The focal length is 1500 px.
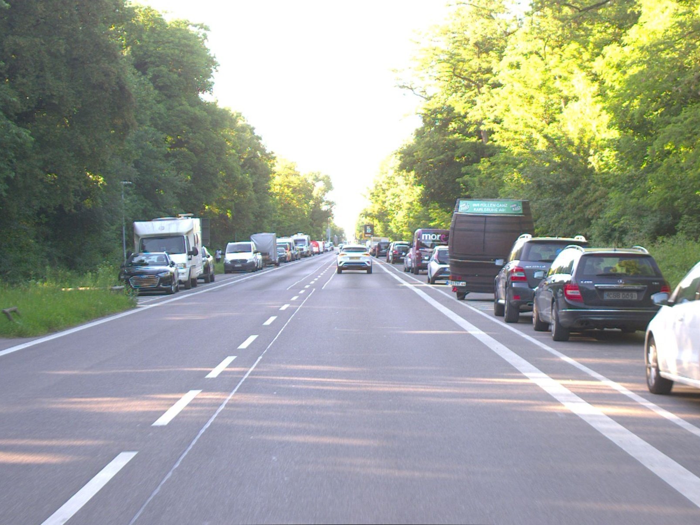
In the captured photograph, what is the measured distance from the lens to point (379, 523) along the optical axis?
26.8ft

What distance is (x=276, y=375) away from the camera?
668 inches

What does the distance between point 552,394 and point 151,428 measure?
4668mm

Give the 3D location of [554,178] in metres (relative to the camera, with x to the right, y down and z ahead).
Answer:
(9.34, -3.82, 68.52)

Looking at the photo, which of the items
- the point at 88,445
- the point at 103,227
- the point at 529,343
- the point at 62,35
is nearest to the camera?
the point at 88,445

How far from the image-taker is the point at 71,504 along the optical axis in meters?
8.70

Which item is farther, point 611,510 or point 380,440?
point 380,440

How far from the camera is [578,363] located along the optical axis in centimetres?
1887

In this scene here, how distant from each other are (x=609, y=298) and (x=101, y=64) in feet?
103

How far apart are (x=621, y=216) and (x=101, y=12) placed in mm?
21088

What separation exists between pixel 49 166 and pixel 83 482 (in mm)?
39695

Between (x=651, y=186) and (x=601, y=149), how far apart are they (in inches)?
586

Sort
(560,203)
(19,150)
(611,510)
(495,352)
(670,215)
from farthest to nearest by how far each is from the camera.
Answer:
(560,203)
(670,215)
(19,150)
(495,352)
(611,510)

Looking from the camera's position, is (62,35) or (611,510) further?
(62,35)

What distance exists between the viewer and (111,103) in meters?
50.2

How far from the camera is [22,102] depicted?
47294 mm

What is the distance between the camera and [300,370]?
17.7 m

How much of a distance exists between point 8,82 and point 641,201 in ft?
74.9

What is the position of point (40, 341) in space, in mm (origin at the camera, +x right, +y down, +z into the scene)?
(-5049, 1280, 24424)

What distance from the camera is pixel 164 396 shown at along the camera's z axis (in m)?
14.9

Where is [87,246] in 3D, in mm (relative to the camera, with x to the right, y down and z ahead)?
(-12865, -795, 73562)

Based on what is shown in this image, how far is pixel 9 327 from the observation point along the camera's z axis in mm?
26968

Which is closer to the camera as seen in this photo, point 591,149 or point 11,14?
point 11,14
